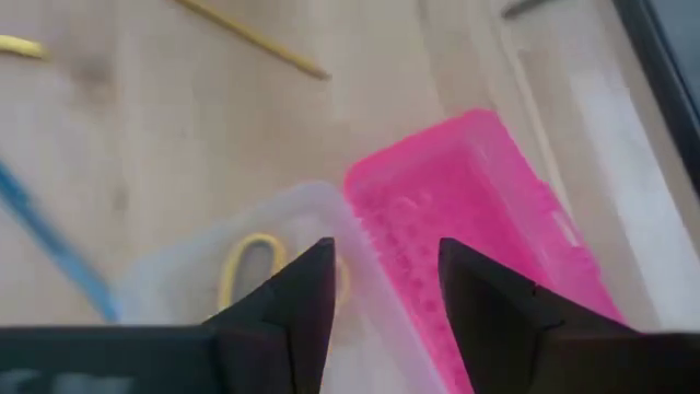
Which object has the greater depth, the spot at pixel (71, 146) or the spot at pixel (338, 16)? spot at pixel (338, 16)
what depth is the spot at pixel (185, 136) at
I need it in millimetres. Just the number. 233
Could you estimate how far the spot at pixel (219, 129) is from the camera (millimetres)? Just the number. 239
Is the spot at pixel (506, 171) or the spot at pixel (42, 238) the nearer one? spot at pixel (42, 238)
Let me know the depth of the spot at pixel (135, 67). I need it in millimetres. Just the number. 236
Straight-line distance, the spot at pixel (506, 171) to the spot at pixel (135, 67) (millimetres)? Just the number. 273
